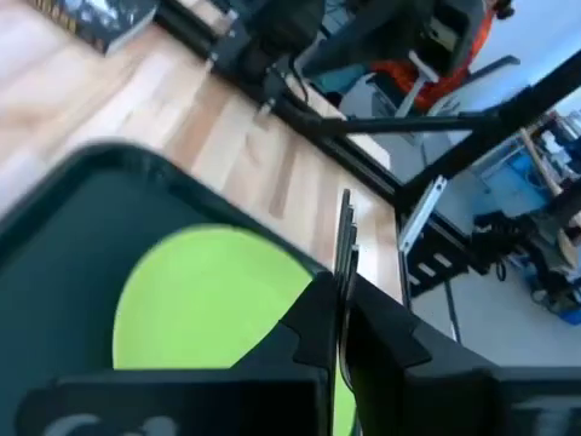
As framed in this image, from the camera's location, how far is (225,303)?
0.379m

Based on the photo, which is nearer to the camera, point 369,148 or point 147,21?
point 147,21

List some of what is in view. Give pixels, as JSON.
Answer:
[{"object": "thin silver strip", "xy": [343, 236]}]

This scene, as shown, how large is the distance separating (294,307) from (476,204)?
443.5cm

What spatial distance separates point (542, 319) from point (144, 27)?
400.5 cm

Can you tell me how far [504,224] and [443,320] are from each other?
1.773m

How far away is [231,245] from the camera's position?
1.334ft

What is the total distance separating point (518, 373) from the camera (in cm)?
3.5

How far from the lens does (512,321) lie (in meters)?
2.992

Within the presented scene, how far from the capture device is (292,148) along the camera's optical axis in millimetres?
628

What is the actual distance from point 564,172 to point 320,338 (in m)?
4.170

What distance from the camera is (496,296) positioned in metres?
3.094

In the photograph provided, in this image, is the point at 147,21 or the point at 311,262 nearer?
the point at 311,262

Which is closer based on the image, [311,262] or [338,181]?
[311,262]

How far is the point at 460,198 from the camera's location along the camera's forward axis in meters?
3.860

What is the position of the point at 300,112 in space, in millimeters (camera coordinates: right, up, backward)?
(17, 177, -660)

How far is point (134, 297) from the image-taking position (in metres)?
0.308

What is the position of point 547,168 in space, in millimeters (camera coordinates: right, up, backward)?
(2266, 432, -3372)
